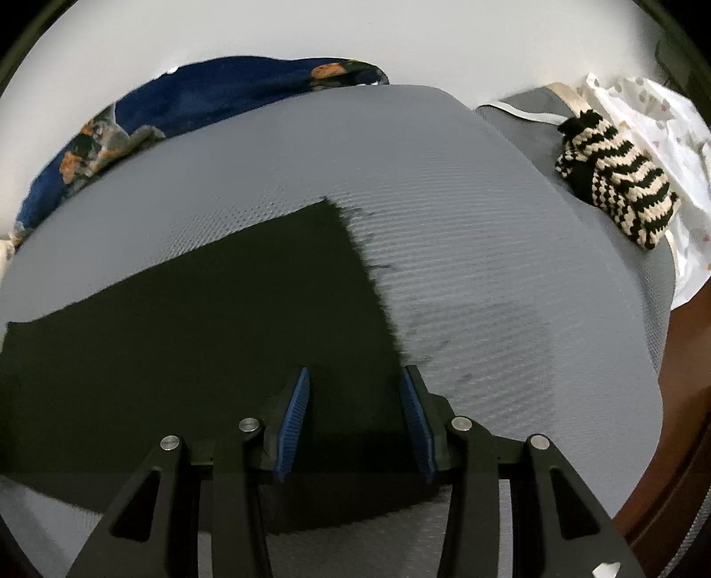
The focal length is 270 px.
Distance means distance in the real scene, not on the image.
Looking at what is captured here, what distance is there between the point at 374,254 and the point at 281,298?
0.209 feet

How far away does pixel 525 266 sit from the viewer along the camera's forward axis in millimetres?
165

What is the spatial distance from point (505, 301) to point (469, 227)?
0.207 ft

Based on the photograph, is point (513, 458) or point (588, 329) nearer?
point (513, 458)

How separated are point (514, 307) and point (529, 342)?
0.024m

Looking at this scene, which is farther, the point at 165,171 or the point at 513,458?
the point at 165,171

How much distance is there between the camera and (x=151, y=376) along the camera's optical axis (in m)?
0.135

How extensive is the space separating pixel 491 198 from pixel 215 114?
414 millimetres

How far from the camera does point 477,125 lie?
0.917 feet

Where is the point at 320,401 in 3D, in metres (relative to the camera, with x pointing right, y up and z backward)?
(-0.017, -0.049, -0.128)

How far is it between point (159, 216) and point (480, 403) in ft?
1.031

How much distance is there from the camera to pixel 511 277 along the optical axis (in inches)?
6.33

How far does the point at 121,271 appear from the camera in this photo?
186 mm

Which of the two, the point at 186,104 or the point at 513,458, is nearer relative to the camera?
the point at 513,458

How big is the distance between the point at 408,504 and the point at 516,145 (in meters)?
0.562

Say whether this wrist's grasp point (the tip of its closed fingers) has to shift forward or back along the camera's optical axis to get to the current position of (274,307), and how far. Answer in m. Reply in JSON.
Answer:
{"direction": "forward", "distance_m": 0.024}

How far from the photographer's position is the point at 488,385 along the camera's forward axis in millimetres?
128

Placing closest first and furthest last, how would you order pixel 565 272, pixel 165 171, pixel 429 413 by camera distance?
pixel 429 413 < pixel 565 272 < pixel 165 171

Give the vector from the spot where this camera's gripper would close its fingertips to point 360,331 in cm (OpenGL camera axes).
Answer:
(0.3, 2.1, -1.6)

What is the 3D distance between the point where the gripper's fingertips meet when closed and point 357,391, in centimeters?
0.8

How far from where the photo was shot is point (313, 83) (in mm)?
339

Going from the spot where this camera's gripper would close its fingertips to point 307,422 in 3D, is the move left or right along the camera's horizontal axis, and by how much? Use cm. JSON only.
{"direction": "left", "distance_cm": 2.4}

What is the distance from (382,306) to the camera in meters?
0.153

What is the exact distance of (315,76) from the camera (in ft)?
1.069

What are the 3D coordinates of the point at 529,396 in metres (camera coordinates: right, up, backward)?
(0.098, -0.053, -0.123)

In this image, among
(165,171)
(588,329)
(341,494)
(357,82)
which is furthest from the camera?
(357,82)

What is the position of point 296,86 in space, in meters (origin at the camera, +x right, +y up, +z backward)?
(-0.092, 0.347, -0.335)
